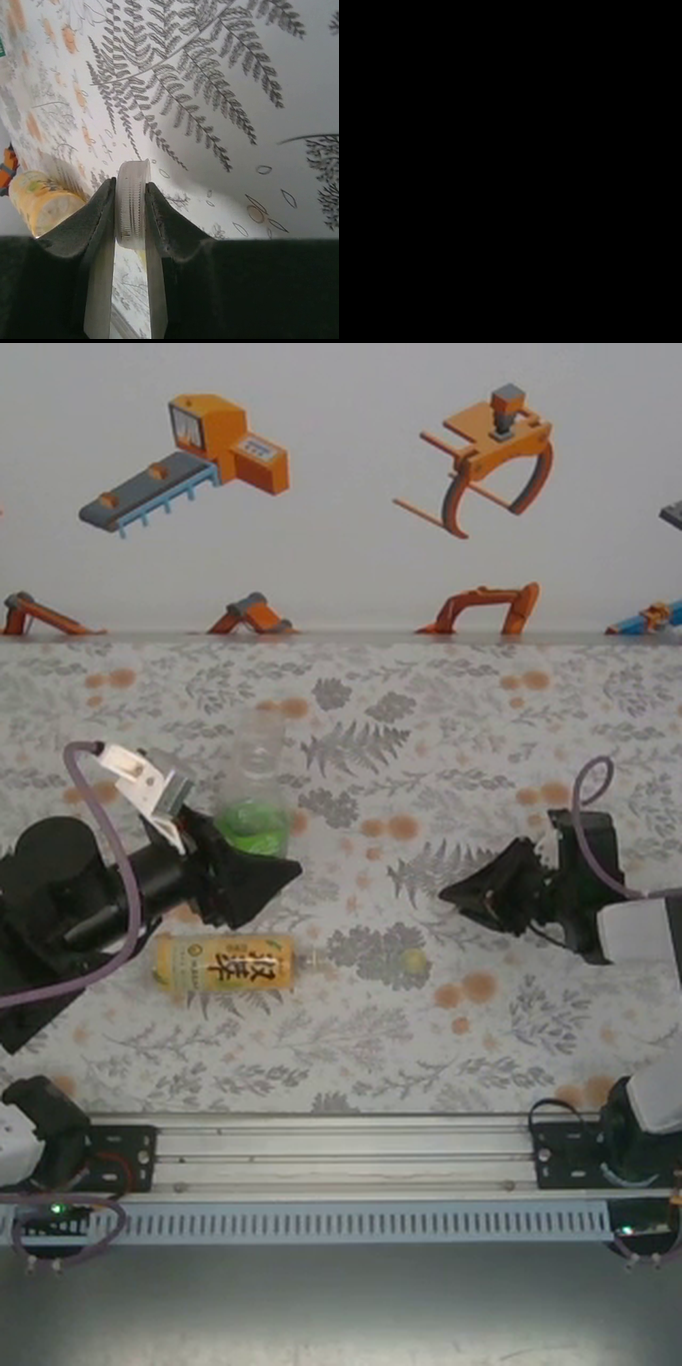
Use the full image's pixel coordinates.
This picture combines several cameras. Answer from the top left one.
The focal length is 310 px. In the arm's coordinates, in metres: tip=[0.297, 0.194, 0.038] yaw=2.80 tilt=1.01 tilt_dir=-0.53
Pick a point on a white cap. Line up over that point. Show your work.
White cap: at (134, 213)
Where the gripper would land: (172, 167)
Error right in the image ~ 0.018 m (as if seen from straight overhead; perspective puts the point's pixel left of the landing spot)
Error up in the image ~ 0.004 m
Image right, in the arm's axes = (cos(yaw), sin(yaw)) = (cos(2.80), sin(2.80)) = (-0.942, 0.335)
Image up, in the arm's axes = (-sin(yaw), cos(yaw)) = (-0.335, -0.942)
Move = error right * image right + error up * image up = 0.018 * (-0.942, 0.335) + 0.004 * (-0.335, -0.942) = (-0.018, 0.002) m
New position = tip + move = (0.297, 0.194) + (-0.018, 0.002) = (0.279, 0.196) m
Length of the move = sqrt((-0.018)**2 + 0.002**2) = 0.018 m
Lined up before the move (within 0.02 m)? 0.018 < 0.02, so yes
